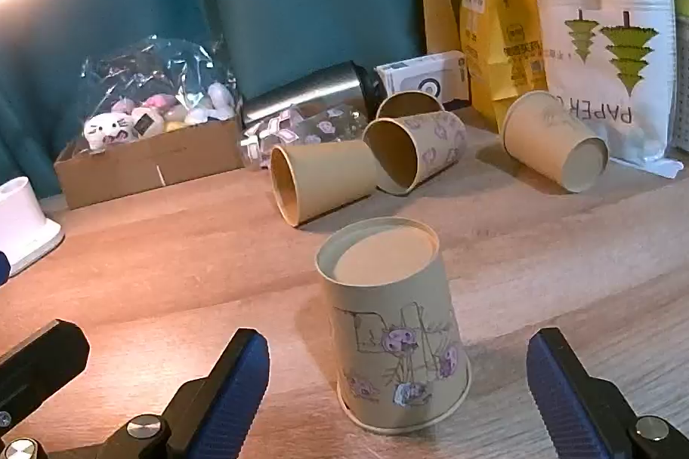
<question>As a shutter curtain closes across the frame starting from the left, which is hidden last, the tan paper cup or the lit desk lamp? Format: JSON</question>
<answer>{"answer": "the tan paper cup"}</answer>
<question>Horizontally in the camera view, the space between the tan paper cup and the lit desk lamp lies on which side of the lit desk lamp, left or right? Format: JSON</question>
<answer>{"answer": "right"}</answer>
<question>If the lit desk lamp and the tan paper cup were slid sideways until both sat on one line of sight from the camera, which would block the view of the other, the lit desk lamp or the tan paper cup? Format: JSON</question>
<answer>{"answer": "the tan paper cup"}</answer>
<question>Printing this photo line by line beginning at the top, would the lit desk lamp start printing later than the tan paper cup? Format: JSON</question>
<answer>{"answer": "no"}</answer>
